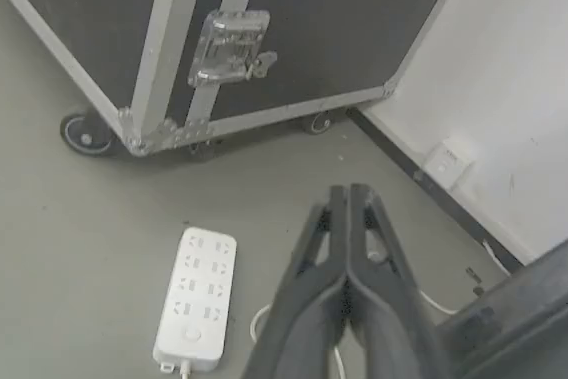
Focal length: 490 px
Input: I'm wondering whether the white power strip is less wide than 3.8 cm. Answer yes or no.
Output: No.
